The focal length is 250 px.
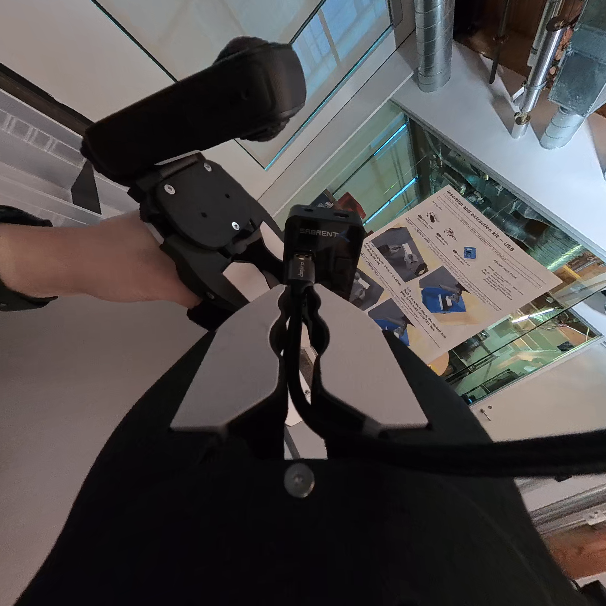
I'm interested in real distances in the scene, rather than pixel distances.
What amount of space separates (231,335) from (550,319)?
4.888 meters

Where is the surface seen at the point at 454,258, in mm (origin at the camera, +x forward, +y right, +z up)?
(503, 300, 88)

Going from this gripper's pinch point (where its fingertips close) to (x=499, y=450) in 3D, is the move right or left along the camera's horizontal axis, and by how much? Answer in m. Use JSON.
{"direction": "right", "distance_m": 0.041}

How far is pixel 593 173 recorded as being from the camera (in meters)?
2.078

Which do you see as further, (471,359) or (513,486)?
(471,359)

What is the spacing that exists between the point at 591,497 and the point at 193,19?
6.287 meters

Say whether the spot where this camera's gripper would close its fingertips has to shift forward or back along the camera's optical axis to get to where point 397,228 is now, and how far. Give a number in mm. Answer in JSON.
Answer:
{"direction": "forward", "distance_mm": 409}

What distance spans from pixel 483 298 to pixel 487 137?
9.718ft

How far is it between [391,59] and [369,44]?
30.5 centimetres

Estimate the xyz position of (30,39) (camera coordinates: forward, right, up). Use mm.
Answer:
(1680, -1803, 1740)

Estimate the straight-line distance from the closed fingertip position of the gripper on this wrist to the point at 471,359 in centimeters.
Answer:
595.4

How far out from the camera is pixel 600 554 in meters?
1.770

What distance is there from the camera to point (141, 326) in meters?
0.410

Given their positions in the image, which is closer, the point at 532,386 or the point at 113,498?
the point at 113,498

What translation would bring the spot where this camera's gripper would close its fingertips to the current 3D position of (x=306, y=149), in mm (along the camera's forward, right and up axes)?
(3194, 49, 2013)

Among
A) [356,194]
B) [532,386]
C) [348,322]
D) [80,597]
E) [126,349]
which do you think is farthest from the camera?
[356,194]

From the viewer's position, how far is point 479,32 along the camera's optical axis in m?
2.640

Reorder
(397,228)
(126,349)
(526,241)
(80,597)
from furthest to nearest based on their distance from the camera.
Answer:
(526,241)
(397,228)
(126,349)
(80,597)

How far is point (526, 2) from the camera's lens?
89.00 inches

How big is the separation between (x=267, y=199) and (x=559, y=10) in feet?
9.648

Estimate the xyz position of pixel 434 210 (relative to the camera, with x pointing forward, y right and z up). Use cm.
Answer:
(54.4, 28.1, 19.7)

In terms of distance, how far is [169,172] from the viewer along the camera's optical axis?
0.468 ft

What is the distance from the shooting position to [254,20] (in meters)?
2.204

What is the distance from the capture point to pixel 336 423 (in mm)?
70

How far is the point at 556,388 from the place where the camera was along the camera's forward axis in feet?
9.783

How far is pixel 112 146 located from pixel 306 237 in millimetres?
110

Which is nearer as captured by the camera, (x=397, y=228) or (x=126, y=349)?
(x=126, y=349)
